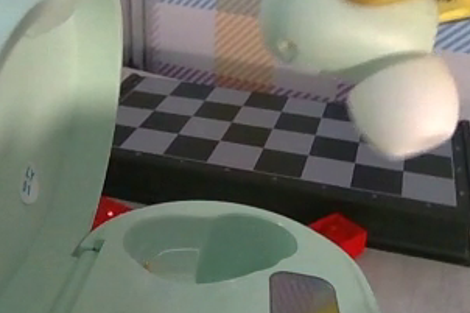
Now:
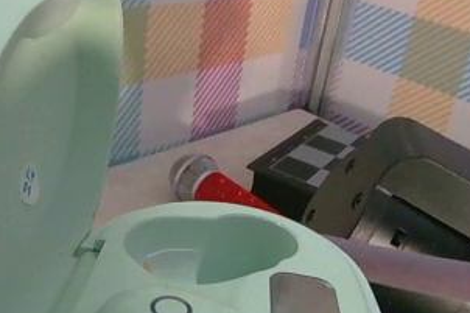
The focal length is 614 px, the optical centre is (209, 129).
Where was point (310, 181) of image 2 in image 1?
[125, 144]
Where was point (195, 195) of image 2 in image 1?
out of view
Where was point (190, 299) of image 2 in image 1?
moved
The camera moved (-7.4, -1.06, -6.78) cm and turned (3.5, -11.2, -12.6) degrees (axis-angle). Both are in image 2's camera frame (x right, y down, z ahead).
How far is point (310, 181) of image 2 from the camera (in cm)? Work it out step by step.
Same point in image 1: (125, 144)
Lens distortion: small
Corrected for the turn = (125, 144) rotated by (-3.5, 11.2, 12.6) degrees = (239, 176)
Shift in x = 239 - 310 = -71 px
Pixels from centre = 239 - 209 = 30 px
Depth = (focal length * move right - pixels from centre * move ahead) / shift = (614 * (-7.4) - 30 * (-6.78)) / (-71) = (-4543.6 - (-203.4)) / (-71) = -4340.2 / (-71) = 61.1 cm
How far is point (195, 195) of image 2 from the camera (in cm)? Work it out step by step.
Same point in image 1: out of view, so can't triangulate
Depth by eye: about 58.8 cm
